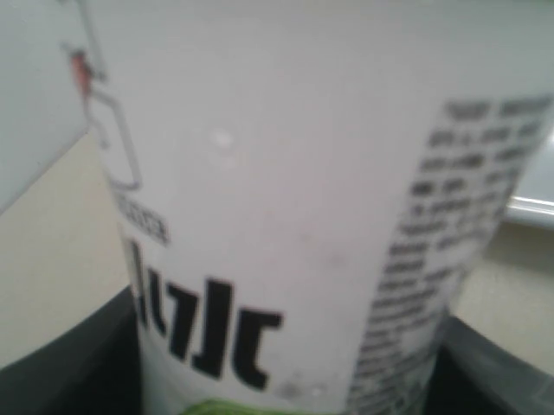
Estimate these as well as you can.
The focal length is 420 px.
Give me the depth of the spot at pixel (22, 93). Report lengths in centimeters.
about 31 cm
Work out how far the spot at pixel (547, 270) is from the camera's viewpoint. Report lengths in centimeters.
about 16 cm
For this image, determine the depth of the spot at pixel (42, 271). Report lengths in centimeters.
about 25 cm
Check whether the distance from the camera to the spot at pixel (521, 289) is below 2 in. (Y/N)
N
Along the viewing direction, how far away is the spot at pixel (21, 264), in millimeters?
about 265 mm
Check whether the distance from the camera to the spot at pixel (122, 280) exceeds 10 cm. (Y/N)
Y
